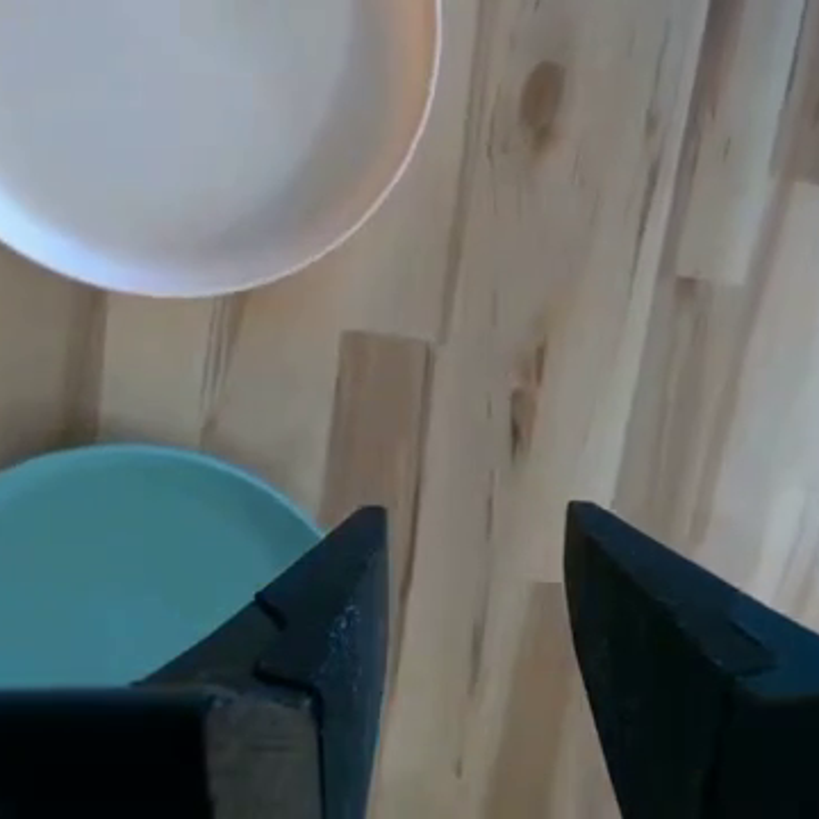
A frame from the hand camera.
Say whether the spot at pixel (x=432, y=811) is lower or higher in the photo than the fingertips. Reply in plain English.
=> In the photo, the spot at pixel (x=432, y=811) appears lower than the fingertips.
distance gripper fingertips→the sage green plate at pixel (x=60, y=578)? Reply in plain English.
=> 0.234 m away.
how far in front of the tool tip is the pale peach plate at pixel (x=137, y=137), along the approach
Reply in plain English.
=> 0.183 m along the approach axis.
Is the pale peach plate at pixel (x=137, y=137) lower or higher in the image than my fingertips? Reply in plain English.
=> In the image, the pale peach plate at pixel (x=137, y=137) appears higher than the fingertips.
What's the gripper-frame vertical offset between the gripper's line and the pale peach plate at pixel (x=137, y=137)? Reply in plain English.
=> The pale peach plate at pixel (x=137, y=137) is 0.055 m up.
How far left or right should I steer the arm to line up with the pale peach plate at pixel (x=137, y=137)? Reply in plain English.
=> Roughly 0.108 m left.
